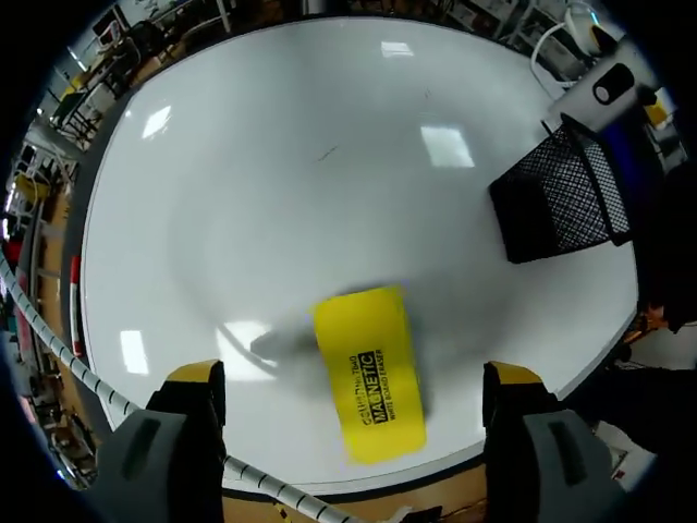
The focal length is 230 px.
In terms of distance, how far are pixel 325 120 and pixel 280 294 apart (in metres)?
0.143

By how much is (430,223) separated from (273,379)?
15.3 cm

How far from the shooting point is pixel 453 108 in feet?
0.569

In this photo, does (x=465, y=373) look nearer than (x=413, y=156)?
Yes

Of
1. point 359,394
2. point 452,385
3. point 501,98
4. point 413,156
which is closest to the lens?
point 359,394

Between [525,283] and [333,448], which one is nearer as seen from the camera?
[333,448]

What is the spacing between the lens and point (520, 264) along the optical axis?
15.4 cm

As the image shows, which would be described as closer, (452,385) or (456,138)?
(452,385)

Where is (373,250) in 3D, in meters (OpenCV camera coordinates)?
(0.012, -0.011, 0.150)

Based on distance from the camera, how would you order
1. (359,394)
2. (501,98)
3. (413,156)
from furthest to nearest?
(501,98) → (413,156) → (359,394)

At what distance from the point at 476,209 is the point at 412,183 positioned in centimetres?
5.6

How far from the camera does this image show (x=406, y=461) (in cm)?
12.8

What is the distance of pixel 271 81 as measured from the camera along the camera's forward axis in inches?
6.68

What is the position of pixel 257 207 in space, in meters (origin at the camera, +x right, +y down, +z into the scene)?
(-0.069, -0.042, 0.150)

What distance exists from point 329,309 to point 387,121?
15.8 cm

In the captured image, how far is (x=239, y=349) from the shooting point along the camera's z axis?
136 mm

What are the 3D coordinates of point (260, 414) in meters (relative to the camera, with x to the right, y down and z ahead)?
(-0.067, 0.106, 0.129)

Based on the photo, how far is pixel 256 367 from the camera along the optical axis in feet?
0.442

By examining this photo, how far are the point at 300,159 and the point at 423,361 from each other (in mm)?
169

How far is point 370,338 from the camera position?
0.116 metres

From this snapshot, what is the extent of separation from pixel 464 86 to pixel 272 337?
0.315 metres

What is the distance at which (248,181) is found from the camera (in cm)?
15.3

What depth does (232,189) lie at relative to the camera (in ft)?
0.497
